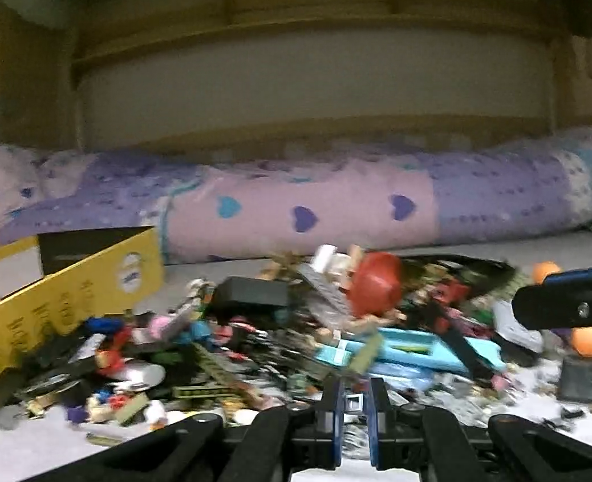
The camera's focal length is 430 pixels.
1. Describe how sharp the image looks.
The image is soft and somewhat grainy, with blurry detail.
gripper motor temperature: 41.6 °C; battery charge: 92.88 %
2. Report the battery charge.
92.88 %
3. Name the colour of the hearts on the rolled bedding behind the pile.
Blue and purple
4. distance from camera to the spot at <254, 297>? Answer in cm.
38.2 cm
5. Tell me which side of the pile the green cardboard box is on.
The cardboard box is yellow, not green; it's on the left.
